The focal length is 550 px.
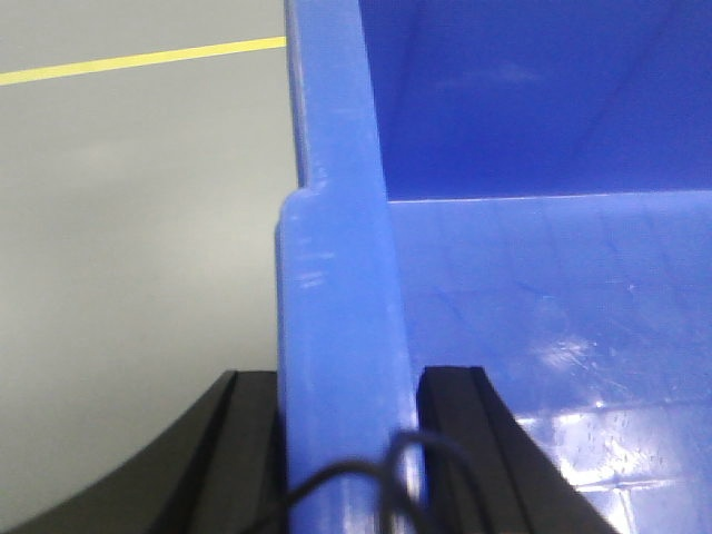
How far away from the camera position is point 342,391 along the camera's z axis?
0.278ft

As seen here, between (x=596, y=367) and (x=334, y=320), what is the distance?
0.243 meters

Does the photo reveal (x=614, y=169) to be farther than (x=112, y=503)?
Yes

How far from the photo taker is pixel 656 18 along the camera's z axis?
0.221 meters

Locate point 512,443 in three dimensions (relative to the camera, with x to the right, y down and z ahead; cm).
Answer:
(2.6, 3.1, 8.5)

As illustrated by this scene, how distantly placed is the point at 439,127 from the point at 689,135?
137 millimetres

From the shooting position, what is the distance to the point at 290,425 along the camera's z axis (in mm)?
84

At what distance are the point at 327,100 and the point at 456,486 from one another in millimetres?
77

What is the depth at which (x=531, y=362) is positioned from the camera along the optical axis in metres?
0.285

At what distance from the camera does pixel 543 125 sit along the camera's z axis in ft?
0.878

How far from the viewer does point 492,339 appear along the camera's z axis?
11.33 inches

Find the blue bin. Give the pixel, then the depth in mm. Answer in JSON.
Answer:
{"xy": [534, 288], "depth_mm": 302}

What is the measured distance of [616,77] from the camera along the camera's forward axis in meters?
0.245

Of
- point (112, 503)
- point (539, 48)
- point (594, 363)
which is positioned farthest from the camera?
point (594, 363)

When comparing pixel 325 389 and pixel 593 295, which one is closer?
pixel 325 389

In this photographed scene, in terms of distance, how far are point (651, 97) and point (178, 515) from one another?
0.272 metres

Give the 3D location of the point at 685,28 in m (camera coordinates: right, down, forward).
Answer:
(0.141, -0.088, 0.226)

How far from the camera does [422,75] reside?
229 millimetres
